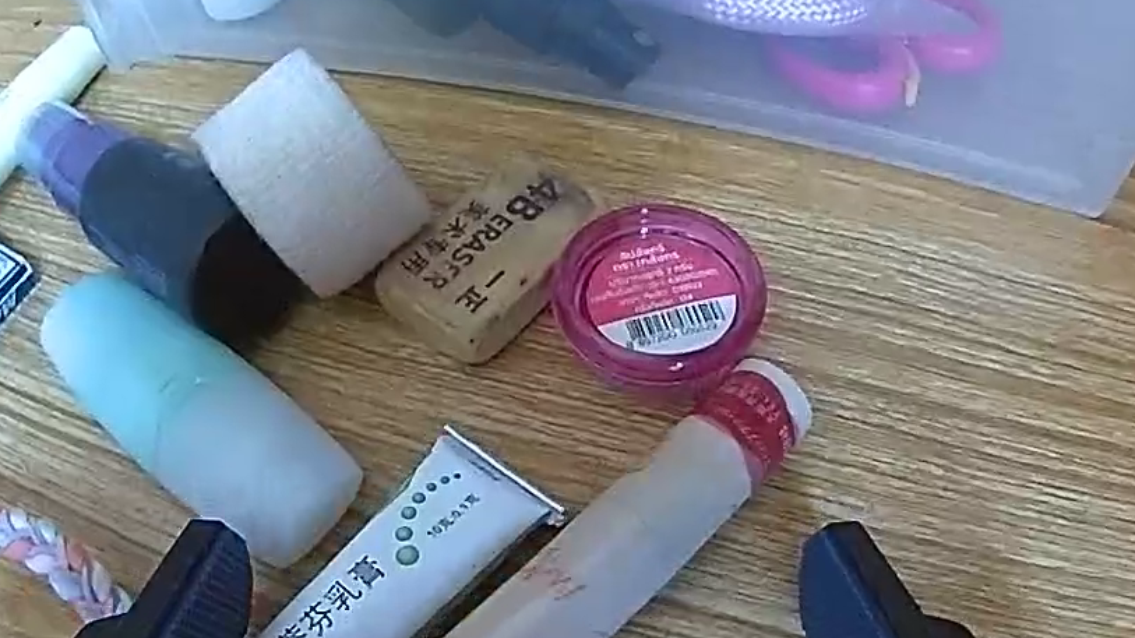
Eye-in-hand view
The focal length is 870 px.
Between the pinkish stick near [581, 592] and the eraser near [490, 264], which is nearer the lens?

The pinkish stick

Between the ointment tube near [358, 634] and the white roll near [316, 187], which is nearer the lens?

The ointment tube

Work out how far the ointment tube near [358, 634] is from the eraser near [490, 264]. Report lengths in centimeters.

6.7 cm

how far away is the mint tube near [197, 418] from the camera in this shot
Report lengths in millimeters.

128 mm

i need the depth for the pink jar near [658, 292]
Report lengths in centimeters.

14.1 cm

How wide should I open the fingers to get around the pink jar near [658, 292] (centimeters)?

3.5 cm

